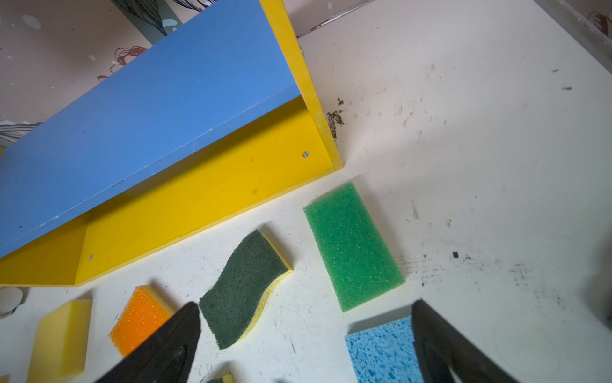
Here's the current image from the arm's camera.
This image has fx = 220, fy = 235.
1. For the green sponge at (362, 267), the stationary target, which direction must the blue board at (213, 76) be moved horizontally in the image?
Right.
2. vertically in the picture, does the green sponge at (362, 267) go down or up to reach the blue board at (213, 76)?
Up.
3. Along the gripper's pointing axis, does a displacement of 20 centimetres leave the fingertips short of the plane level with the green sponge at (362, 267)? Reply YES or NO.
NO.
